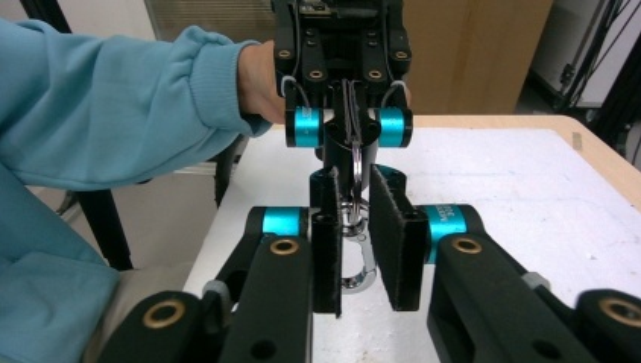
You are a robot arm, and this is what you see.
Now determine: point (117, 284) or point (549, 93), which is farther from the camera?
point (549, 93)
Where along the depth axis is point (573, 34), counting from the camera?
70.5 inches
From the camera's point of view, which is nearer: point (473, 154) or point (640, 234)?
point (640, 234)
